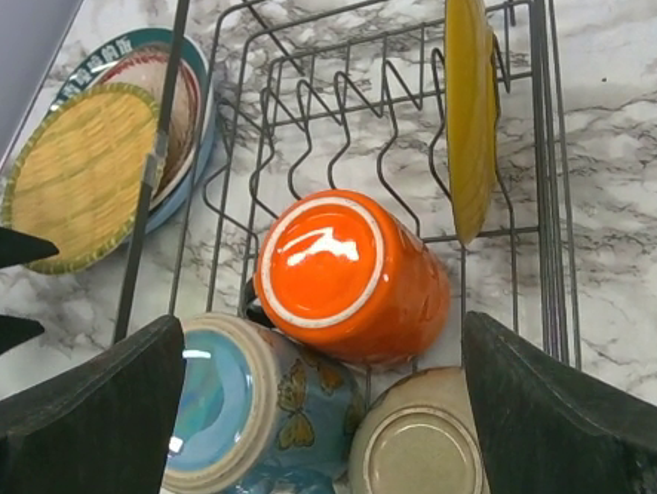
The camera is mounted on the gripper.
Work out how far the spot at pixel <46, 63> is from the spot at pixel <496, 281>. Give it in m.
Roughly 0.618 m in a straight line.

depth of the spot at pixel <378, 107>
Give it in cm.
Roughly 44.9 cm.

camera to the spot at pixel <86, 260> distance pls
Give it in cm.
45.6 cm or so.

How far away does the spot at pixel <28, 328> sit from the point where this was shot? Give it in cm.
About 46.3 cm from the camera.

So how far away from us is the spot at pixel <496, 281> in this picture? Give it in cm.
Looks like 36.3 cm.

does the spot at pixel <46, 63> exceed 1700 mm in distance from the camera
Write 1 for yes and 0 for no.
0

